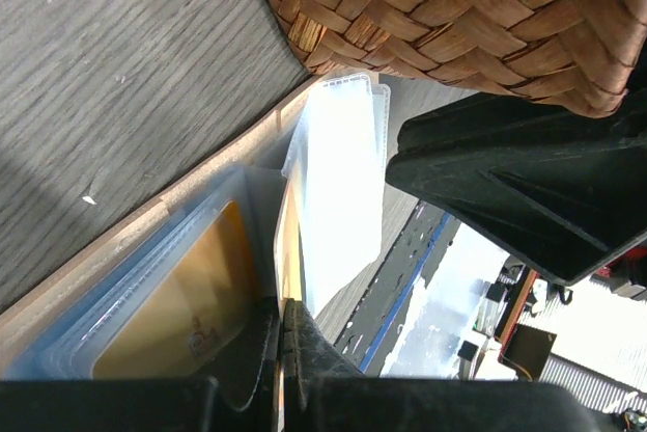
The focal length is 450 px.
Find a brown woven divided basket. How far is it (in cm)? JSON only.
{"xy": [543, 51], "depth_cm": 8.3}
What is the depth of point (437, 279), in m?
0.386
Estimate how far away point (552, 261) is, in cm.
16.3
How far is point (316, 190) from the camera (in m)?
0.162
